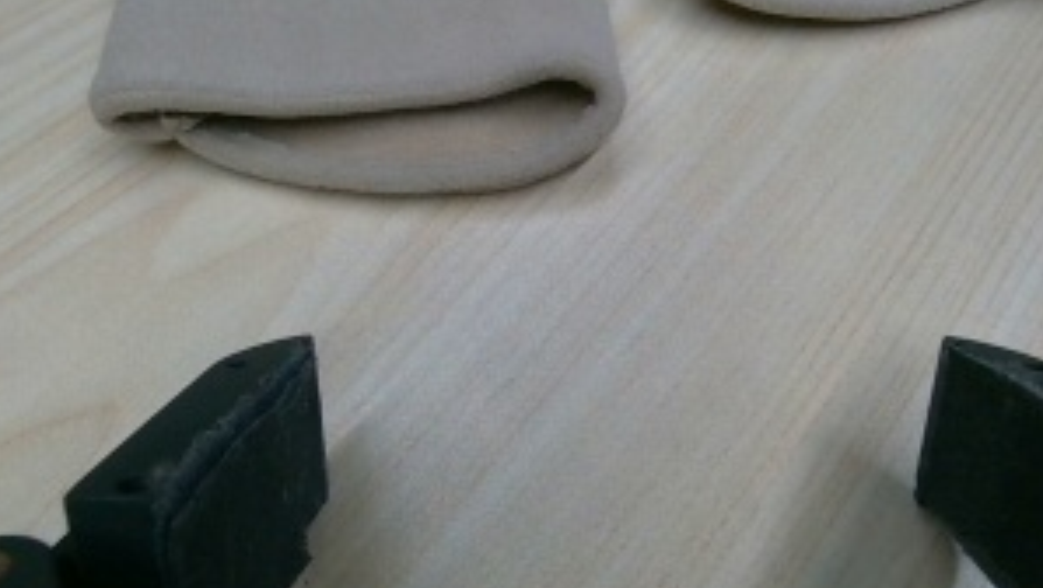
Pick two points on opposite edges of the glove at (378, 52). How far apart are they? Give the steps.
Actual span ~ 8.8 cm
Edge pixels: (103, 52), (614, 52)
Span in the image = 614 - 103 = 511 px
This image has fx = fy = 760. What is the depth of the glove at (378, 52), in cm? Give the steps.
Distance from the camera = focal length * actual span / span in the image = 760 * 8.8 / 511 = 13.1 cm
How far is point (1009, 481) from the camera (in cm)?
7.7
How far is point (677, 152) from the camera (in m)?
0.132
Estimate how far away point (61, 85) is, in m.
0.139
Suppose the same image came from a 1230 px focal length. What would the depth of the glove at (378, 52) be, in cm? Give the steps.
Distance from the camera = focal length * actual span / span in the image = 1230 * 8.8 / 511 = 21.2 cm
